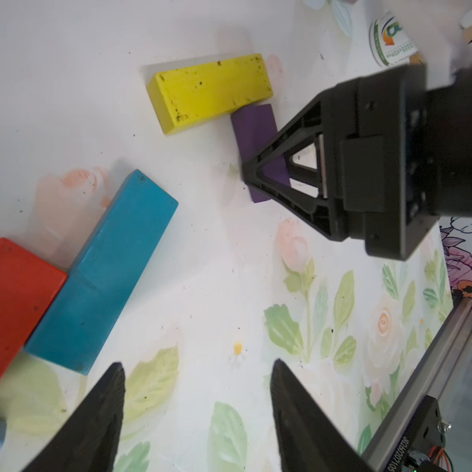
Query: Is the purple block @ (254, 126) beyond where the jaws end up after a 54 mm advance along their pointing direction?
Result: yes
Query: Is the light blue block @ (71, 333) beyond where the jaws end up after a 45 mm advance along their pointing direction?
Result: no
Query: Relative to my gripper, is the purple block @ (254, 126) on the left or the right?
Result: right
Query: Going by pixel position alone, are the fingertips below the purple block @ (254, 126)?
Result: yes
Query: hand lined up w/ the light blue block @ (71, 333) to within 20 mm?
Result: no
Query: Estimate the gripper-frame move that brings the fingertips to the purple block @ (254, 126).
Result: right 37 mm, up 64 mm, forward 129 mm
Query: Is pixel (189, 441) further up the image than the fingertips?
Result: no
